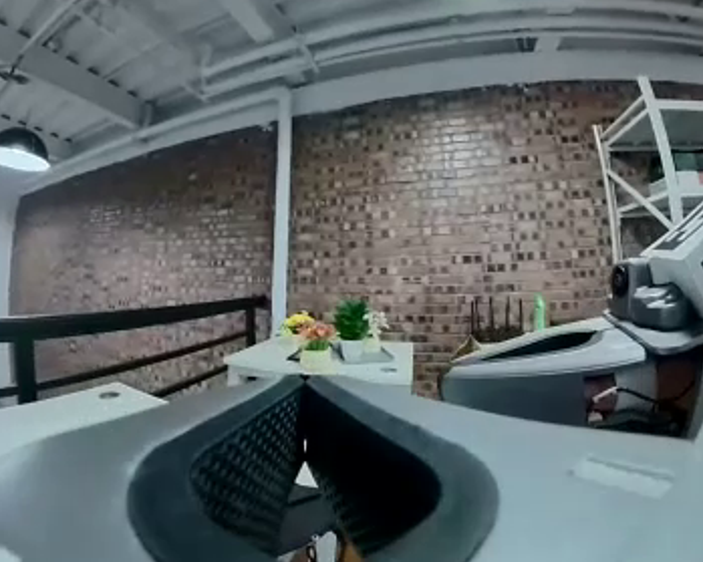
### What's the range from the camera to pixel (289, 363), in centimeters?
Seen from the camera, pixel (289, 363) lies at a depth of 130.7 centimeters.

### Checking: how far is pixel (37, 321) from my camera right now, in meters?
In this image, the depth of pixel (37, 321) is roughly 0.683 meters.

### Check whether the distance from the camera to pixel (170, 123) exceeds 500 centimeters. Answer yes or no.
No.

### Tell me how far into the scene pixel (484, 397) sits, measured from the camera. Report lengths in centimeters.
Pixel (484, 397) has a depth from the camera of 15.0 centimeters.

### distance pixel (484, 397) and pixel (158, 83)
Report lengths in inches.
Pixel (484, 397) and pixel (158, 83) are 134.9 inches apart.

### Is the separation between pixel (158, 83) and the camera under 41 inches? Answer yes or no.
No.

